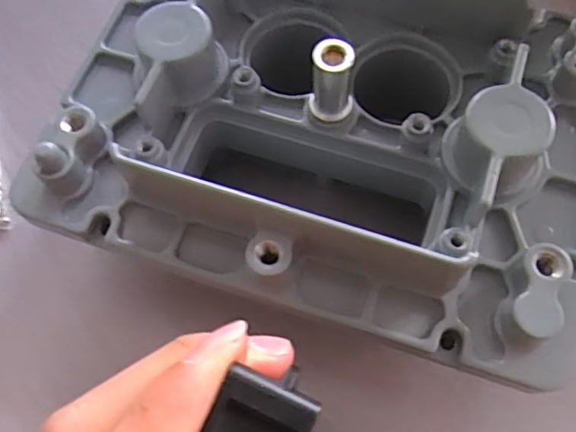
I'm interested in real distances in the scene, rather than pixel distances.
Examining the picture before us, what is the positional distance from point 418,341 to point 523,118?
0.199ft

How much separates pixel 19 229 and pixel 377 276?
129 mm

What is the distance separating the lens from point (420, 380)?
0.174 m

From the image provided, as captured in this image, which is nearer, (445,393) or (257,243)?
(257,243)

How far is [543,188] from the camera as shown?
155 mm

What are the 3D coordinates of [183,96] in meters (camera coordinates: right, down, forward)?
(-0.031, -0.035, 0.168)

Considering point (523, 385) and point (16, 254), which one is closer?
point (523, 385)

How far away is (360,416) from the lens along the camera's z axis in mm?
170

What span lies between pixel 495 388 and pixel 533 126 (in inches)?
3.17

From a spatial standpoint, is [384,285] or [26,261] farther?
[26,261]

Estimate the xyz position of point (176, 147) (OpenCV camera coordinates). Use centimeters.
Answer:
(-3.2, -2.0, 16.3)

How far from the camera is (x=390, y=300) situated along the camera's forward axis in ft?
0.470

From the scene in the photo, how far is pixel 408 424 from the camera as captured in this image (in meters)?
0.170

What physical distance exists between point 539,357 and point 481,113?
0.197 feet

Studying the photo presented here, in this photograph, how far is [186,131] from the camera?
0.544ft

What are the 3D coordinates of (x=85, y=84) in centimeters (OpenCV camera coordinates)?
(-6.2, -4.0, 17.4)

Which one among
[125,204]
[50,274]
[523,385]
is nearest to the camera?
[523,385]

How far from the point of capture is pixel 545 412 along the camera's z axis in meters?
0.169

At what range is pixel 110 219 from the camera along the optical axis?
0.504 ft

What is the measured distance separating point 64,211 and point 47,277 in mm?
49

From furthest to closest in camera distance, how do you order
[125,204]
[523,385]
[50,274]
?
[50,274] > [125,204] > [523,385]

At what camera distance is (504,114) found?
14.1 centimetres
